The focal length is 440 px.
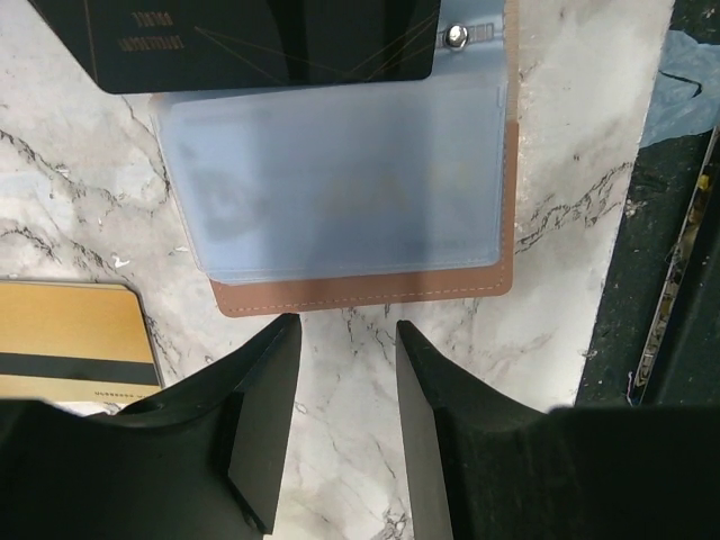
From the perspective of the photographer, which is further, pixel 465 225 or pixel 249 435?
pixel 465 225

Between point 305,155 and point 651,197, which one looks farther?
point 651,197

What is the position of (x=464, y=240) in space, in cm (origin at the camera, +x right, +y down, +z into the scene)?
(3.0, -1.1, 13.2)

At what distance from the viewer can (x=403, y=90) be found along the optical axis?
0.111m

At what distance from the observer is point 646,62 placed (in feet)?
0.386

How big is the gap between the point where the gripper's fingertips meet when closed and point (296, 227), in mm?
39

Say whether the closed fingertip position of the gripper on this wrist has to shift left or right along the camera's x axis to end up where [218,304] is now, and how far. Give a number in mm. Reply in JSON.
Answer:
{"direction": "left", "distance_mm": 48}

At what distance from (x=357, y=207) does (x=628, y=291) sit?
0.118 m

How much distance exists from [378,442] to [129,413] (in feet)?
0.481

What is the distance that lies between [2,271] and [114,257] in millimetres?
48

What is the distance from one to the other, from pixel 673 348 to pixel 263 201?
0.160 m

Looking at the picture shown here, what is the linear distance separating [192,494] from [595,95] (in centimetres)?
13.5

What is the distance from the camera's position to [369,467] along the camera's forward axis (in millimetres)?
208

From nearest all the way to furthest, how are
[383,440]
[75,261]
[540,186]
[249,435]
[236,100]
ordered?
[249,435]
[236,100]
[540,186]
[75,261]
[383,440]

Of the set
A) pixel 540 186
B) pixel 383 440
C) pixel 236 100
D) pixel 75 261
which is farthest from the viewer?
pixel 383 440

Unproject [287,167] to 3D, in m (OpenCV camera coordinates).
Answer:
(-0.021, -0.030, 0.123)

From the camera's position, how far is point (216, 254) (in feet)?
0.457

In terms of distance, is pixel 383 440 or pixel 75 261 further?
pixel 383 440

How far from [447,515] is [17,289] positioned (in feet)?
0.597

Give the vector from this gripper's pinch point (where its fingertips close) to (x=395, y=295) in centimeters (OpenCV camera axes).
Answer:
(1.8, -1.2, 0.7)

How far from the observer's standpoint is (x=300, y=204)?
0.422 ft

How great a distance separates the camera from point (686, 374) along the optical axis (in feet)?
0.557

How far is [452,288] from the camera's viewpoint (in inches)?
6.02

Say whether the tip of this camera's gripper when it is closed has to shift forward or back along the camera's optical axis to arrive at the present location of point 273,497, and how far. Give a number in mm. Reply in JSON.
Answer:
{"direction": "back", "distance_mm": 39}

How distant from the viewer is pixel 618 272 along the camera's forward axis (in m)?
0.169

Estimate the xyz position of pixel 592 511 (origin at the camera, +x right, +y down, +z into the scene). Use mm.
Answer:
(15, 16, 29)

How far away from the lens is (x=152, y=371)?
184 mm
